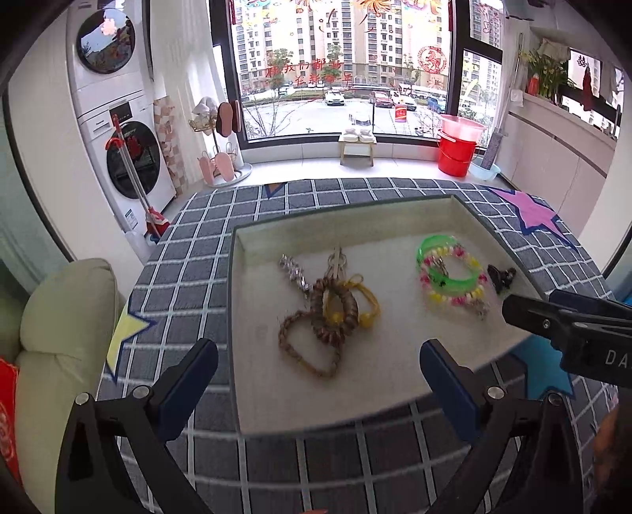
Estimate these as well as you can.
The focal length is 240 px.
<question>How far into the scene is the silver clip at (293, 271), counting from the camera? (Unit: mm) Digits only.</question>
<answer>239</answer>
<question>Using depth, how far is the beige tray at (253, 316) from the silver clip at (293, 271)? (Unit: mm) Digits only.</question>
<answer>59</answer>
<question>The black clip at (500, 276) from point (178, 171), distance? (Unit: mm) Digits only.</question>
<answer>1940</answer>
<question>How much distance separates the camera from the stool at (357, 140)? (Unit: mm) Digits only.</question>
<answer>1574</answer>
